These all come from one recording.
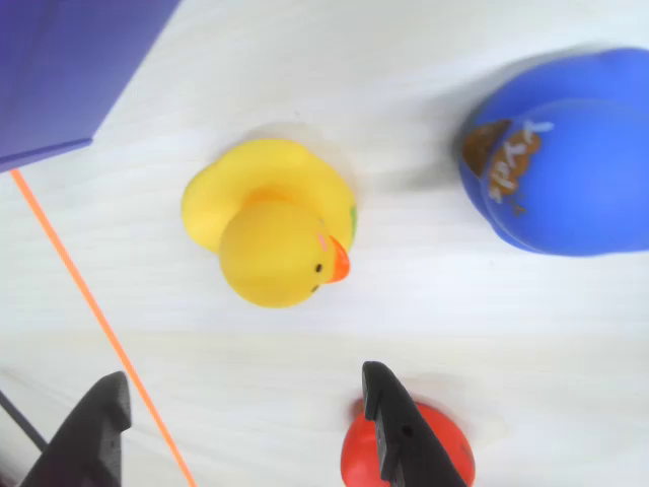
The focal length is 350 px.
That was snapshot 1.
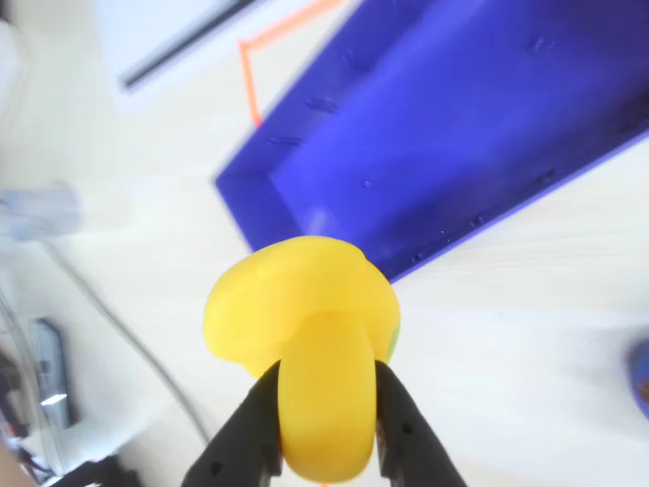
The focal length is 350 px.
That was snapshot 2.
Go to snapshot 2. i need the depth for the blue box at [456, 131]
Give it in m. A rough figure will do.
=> 0.18
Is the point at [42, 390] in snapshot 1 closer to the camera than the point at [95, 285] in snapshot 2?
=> yep
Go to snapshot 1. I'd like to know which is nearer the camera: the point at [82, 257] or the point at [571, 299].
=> point at [571, 299]
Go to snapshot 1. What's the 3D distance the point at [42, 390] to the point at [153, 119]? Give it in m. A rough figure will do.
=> 0.21
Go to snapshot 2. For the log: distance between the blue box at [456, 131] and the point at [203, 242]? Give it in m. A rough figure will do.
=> 0.21
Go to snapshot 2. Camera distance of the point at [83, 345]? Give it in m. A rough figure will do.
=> 0.45
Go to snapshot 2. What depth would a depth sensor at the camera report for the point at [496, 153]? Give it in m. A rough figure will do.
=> 0.17
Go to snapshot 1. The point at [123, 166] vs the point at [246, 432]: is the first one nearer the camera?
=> yep
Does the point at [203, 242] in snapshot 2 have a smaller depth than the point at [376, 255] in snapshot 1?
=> nope
